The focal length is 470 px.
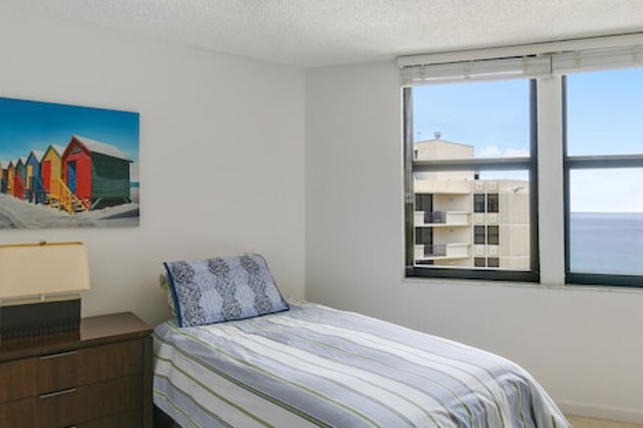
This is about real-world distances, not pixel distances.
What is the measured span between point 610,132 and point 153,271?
3.11 metres

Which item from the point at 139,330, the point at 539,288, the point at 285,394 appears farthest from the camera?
the point at 539,288

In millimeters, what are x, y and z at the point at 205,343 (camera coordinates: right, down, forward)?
(-569, 647, 2373)

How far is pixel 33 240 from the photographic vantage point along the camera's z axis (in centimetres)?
276

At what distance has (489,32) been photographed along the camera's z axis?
9.27ft

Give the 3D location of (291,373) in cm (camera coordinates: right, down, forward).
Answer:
(-12, 65, 191)

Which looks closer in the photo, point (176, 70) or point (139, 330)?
point (139, 330)

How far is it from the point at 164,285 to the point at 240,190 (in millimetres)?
896

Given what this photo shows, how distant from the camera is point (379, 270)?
11.3ft

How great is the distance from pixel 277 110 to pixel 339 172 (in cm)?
67

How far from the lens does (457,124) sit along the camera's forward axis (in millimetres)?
3340

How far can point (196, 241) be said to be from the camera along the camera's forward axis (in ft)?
10.8

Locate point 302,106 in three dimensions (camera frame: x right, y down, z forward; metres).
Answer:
(-0.14, -0.85, 3.77)

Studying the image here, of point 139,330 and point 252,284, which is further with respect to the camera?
point 252,284

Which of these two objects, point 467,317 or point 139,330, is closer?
point 139,330

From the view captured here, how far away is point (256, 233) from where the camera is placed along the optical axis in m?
3.54

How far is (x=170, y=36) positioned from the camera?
309cm

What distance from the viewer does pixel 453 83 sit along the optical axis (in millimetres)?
3222

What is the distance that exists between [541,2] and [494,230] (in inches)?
58.7

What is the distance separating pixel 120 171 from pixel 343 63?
68.7 inches

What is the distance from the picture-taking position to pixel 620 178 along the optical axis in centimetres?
289

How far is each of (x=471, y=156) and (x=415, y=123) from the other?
484mm

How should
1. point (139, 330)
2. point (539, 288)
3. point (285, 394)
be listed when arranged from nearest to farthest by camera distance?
point (285, 394) < point (139, 330) < point (539, 288)
